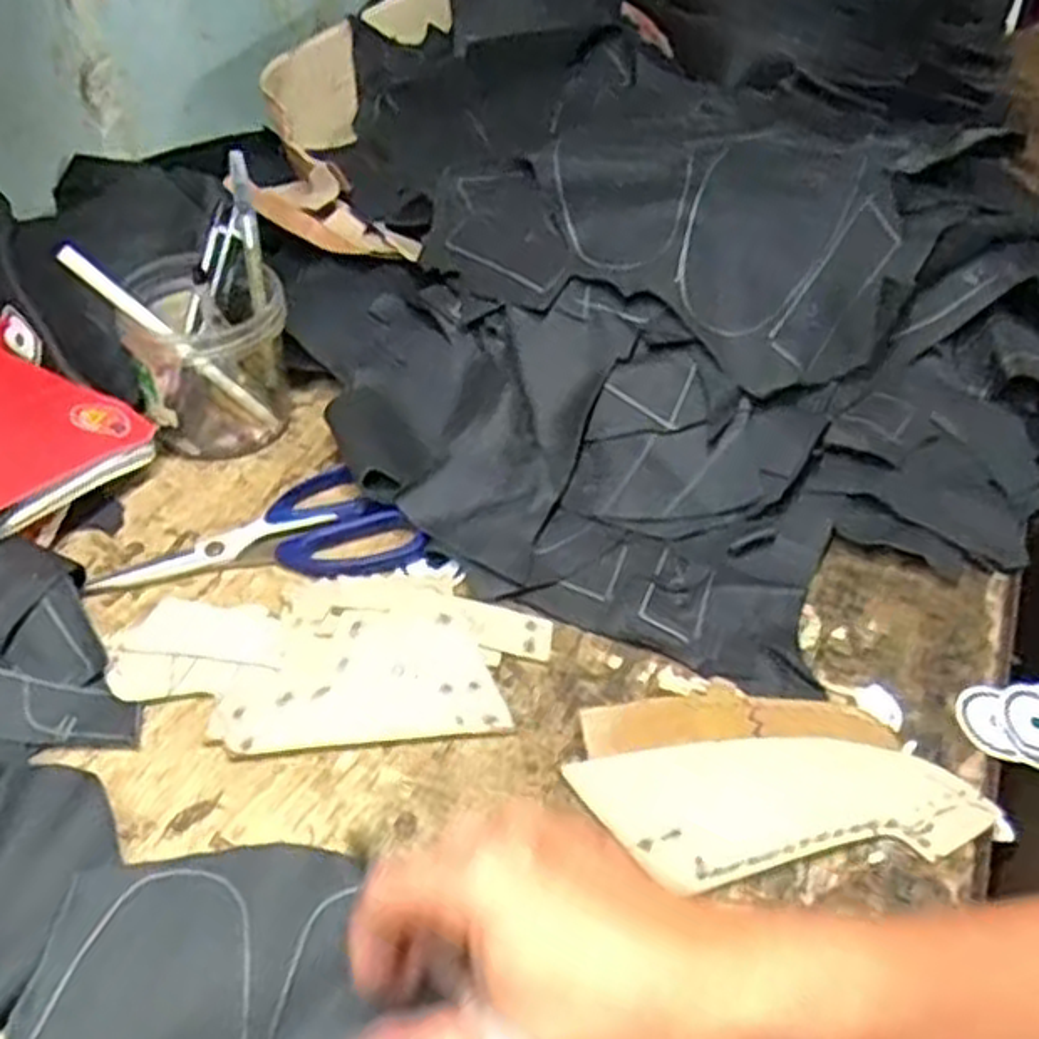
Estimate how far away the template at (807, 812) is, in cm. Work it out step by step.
Opposite edges: (563, 766), (1000, 817)
Actual size ≈ 19.0 cm
Apparent size = √((1000 - 563)² + (817 - 766)²) = 440 px
Focal length ≈ 1050 px
Depth = focal length × actual size / apparent size = 1050 × 19.0 / 440 = 45.3 cm
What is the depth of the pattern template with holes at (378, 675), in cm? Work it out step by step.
Opposite edges: (207, 727), (504, 698)
Actual size ≈ 14.1 cm
Apparent size = √((504 - 207)² + (727 - 698)²) = 298 px
Depth = focal length × actual size / apparent size = 1050 × 14.1 / 298 = 49.7 cm
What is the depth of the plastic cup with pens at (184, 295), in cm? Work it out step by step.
Opposite edges: (70, 242), (189, 458)
Actual size ≈ 14.2 cm
Apparent size = √((189 - 70)² + (458 - 242)²) = 247 px
Depth = focal length × actual size / apparent size = 1050 × 14.2 / 247 = 60.4 cm
